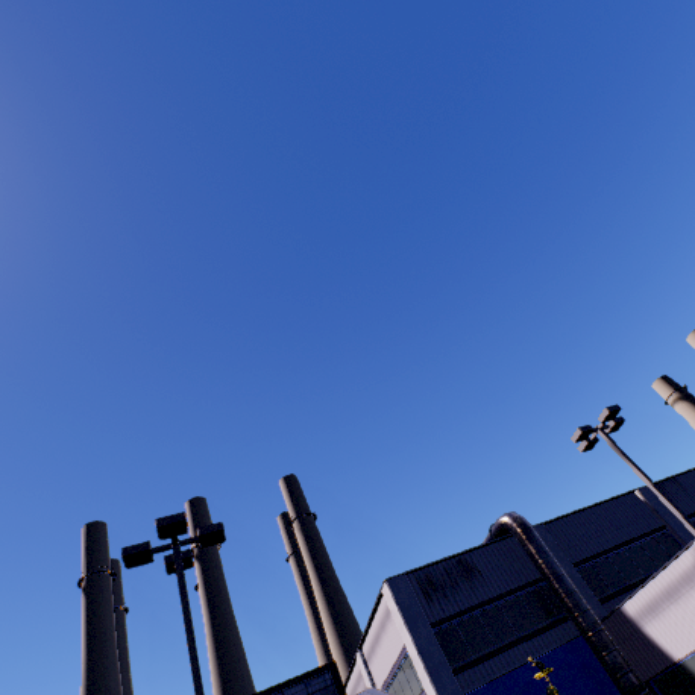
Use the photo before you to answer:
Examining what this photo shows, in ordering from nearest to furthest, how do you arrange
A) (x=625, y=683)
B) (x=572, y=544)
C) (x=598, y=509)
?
(x=625, y=683), (x=572, y=544), (x=598, y=509)

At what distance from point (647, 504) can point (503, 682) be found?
45.5 feet

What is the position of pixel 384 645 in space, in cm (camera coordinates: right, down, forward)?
(182, 1424, 2185)

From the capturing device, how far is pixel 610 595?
68.6ft

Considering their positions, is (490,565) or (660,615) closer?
(660,615)

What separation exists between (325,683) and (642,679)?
644 inches

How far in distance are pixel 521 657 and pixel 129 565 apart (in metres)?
15.7

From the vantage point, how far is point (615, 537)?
23.5 m

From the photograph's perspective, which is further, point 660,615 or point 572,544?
point 572,544

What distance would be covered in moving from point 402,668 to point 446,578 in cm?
440

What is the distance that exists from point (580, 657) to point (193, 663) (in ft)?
54.5

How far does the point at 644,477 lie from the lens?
16.3 meters

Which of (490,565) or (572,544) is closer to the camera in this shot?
(490,565)

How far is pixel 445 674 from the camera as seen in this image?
17.5m

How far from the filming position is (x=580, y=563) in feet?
72.4

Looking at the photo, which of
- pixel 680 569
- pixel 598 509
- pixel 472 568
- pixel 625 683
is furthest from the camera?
pixel 598 509

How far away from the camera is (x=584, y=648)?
18920mm

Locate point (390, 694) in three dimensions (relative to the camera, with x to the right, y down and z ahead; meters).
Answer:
(2.04, 16.08, 21.06)

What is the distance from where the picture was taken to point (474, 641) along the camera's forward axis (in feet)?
61.9

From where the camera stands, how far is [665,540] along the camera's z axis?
23.8 m

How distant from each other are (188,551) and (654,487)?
1539cm

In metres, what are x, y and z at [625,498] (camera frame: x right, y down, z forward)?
(15.73, 8.64, 25.60)

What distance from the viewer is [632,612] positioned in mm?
17988
